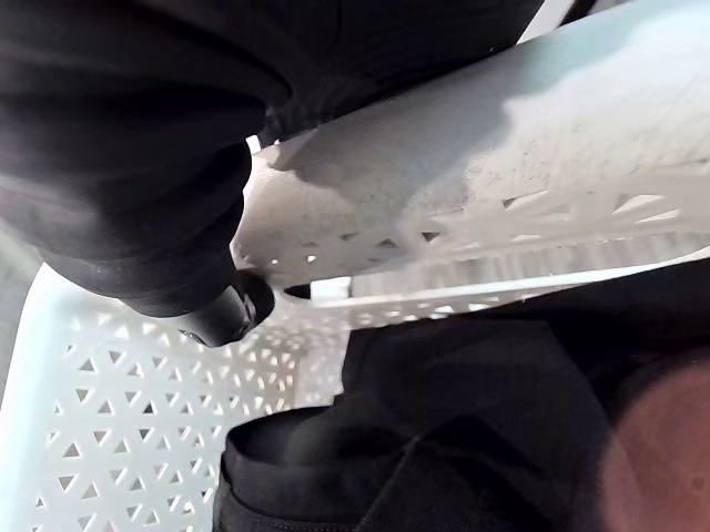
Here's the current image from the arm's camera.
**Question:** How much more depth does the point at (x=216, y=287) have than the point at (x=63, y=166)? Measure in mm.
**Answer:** 38

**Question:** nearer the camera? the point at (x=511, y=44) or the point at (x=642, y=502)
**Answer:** point at (x=511, y=44)

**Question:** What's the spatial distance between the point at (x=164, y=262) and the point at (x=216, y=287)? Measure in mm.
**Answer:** 18

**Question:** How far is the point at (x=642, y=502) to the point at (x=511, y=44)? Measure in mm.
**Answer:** 137

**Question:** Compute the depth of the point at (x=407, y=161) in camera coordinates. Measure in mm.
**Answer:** 75

